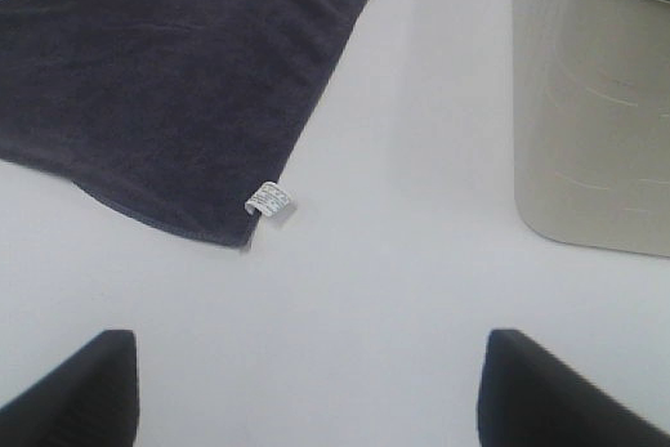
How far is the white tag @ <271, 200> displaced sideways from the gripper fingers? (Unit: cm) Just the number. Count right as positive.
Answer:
-1.9
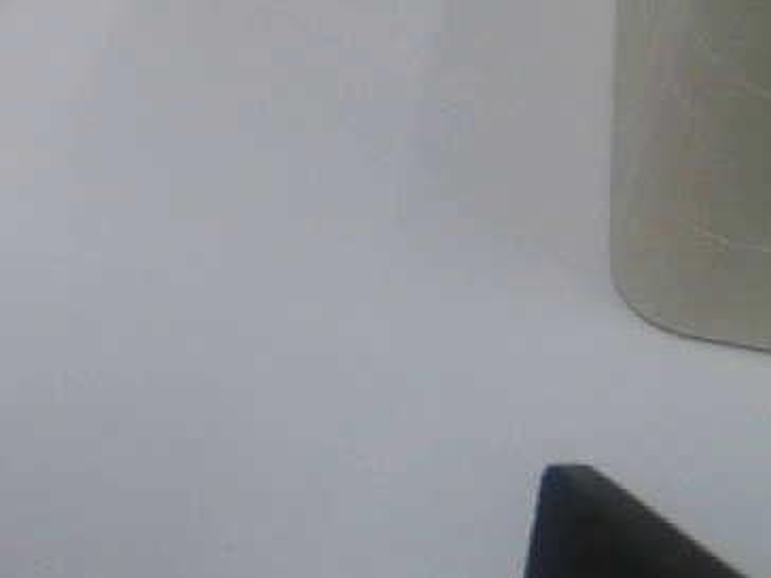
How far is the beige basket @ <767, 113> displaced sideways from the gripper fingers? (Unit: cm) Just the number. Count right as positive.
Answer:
16.2
